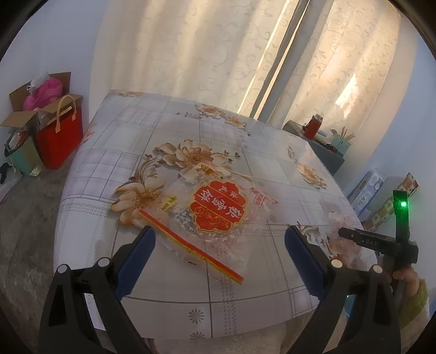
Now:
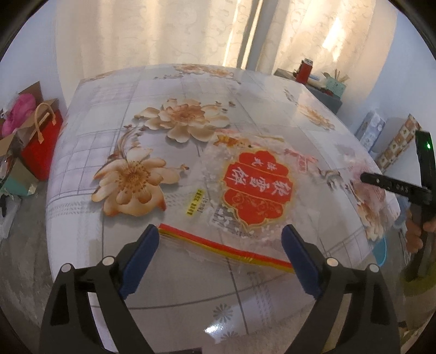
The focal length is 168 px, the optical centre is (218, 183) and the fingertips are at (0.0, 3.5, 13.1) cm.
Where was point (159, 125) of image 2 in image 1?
[174, 162]
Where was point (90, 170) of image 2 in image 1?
[112, 184]
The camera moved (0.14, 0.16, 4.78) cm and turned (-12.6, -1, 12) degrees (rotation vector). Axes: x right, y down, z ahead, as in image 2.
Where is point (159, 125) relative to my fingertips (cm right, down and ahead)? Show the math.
Same point in image 1: (174, 162)
Lens distortion: small
With the camera's turn undone = (174, 162) rotated by (12.6, 1, -12) degrees = (168, 133)
Disparity in x = 168 - 159 = 9 px, too small to triangulate
Depth by eye ~ 20.2 cm
Right of the camera ~ -7.8 cm
Down from the camera ~ -7.7 cm
From the fingertips = (right, down, depth) - fingertips = (-7.8, -7.7, 20.2) - (0.0, 3.5, 13.1) = (-7.8, -11.2, 7.1) cm
Between the fingers? no
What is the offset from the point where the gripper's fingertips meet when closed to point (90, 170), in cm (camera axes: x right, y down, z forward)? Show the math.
Same point in image 1: (112, 184)
Lens distortion: too large to triangulate
Depth by eye ~ 14.0 cm
Right of the camera ~ -13.6 cm
Down from the camera ~ -1.4 cm
From the fingertips = (right, down, depth) - fingertips = (-13.6, -1.4, 14.0) - (0.0, 3.5, 13.1) = (-13.6, -4.9, 0.9) cm
Between the fingers? no
